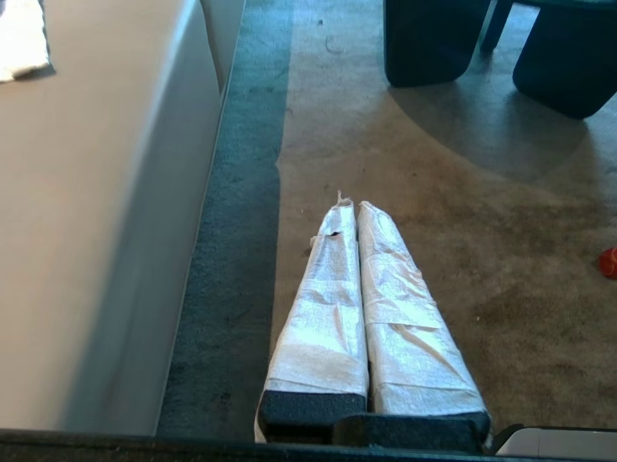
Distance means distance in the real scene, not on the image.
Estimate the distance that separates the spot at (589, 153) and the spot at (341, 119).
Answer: 65.0cm.
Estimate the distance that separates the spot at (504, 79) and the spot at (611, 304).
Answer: 73.3cm.
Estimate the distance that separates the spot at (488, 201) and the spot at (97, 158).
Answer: 83.6cm.
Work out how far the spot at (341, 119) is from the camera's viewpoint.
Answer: 114.7cm.
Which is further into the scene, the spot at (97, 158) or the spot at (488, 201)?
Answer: The spot at (488, 201).
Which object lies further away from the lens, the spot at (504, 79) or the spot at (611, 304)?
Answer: The spot at (504, 79).
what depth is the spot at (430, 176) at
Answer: 102.3cm.
